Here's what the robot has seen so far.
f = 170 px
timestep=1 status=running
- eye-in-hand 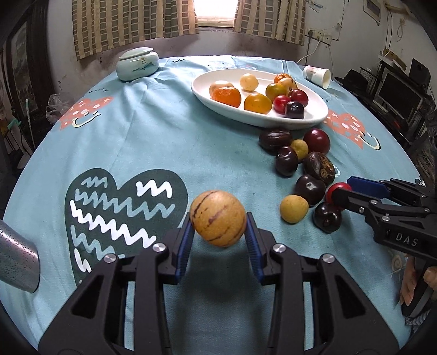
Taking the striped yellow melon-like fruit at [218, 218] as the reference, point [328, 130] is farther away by 151 mm.
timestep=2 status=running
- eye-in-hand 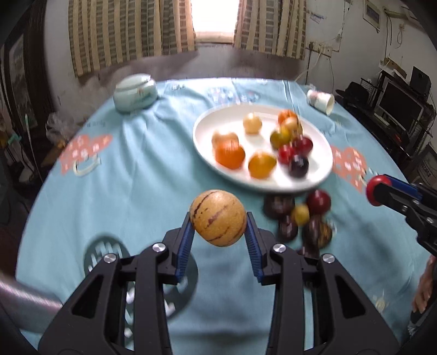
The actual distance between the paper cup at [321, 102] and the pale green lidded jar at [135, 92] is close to 542 mm.
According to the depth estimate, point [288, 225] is 175 mm from the camera.
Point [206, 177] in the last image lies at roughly 251 mm from the camera.
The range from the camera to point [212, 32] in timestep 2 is 766 mm.
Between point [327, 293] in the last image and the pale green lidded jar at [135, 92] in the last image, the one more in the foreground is point [327, 293] in the last image.
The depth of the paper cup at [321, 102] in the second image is 417 mm.
